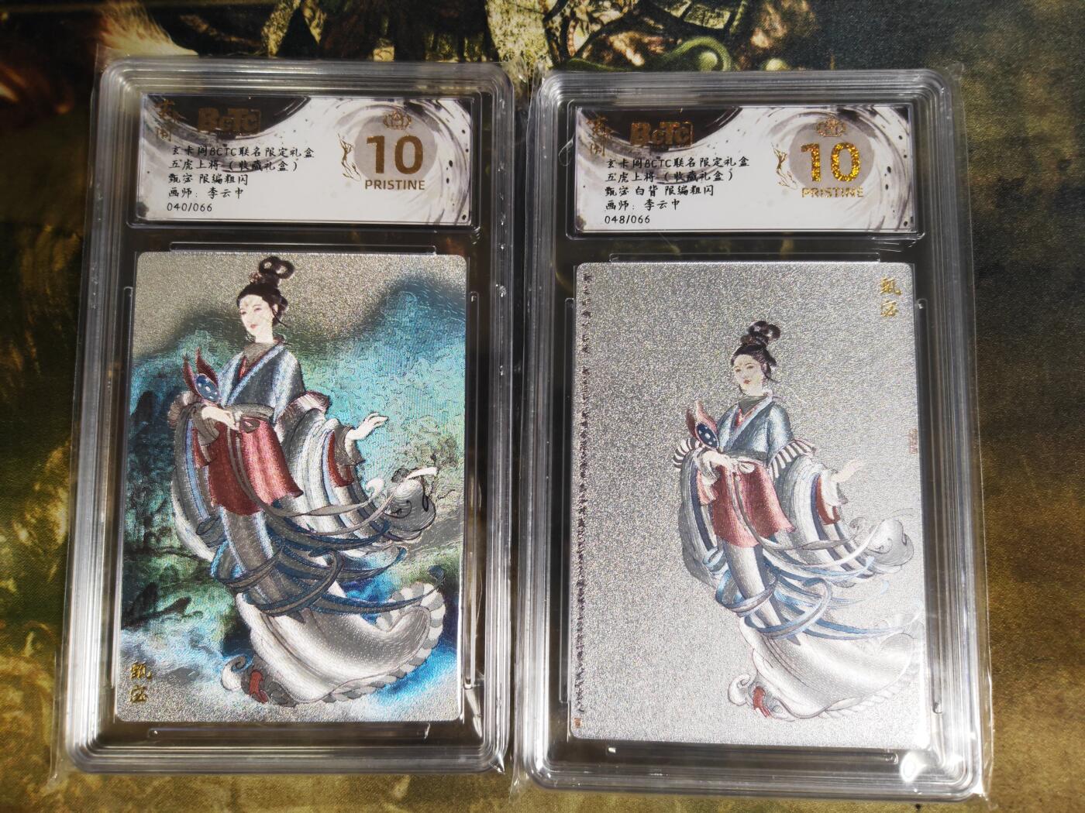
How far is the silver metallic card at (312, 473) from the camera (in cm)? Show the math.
Endpoints: (291, 253), (291, 720)
Physical size: about 8.8 cm
Apparent size = 720 - 253 = 467 px
Focal length: about 850 px
Distance from the camera = focal length * physical size / apparent size = 850 * 8.8 / 467 = 16.0 cm
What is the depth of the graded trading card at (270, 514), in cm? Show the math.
Endpoints: (291, 252), (291, 721)
Physical size: about 8.9 cm
Apparent size = 721 - 252 = 469 px
Distance from the camera = focal length * physical size / apparent size = 850 * 8.9 / 469 = 16.1 cm
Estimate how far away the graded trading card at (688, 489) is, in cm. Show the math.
Endpoints: (752, 261), (752, 745)
Physical size: about 8.9 cm
Apparent size = 745 - 261 = 484 px
Distance from the camera = focal length * physical size / apparent size = 850 * 8.9 / 484 = 15.6 cm
